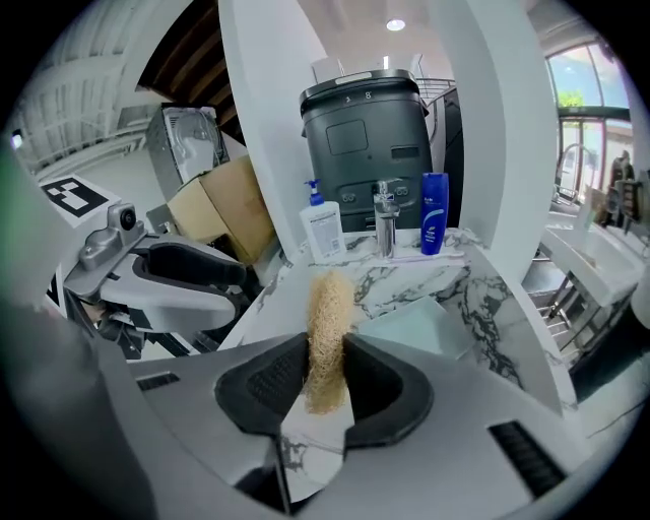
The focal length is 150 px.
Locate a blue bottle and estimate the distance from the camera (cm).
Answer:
[435,212], 26.3 cm

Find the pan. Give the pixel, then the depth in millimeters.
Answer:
(433, 320), 305 millimeters

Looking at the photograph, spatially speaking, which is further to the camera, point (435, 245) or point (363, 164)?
point (363, 164)

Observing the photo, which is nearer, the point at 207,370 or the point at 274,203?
the point at 207,370

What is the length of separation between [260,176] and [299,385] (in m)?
0.779

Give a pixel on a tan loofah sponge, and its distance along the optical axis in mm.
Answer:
[328,330], 99 mm

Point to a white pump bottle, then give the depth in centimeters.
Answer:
(323,230), 34.1 centimeters

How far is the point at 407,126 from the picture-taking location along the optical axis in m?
0.444

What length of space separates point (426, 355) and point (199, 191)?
757 millimetres

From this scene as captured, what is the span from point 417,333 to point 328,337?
12.03 inches

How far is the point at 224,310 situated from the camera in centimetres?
8.8

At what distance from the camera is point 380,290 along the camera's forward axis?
1.210ft

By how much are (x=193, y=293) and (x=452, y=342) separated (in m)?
0.421

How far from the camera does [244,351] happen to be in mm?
67

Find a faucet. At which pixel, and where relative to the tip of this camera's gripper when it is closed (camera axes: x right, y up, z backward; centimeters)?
(384, 219), offset (12.8, 13.2, -19.4)

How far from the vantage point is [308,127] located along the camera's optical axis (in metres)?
0.565

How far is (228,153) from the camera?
3.918 feet

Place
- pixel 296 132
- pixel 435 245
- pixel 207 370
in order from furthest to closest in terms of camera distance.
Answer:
pixel 296 132 → pixel 435 245 → pixel 207 370

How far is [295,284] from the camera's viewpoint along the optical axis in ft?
1.131

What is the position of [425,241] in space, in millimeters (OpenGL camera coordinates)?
(224, 38, -310)

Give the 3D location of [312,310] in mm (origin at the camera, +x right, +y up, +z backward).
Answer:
(-10, -38, -108)

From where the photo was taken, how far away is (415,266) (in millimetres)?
304
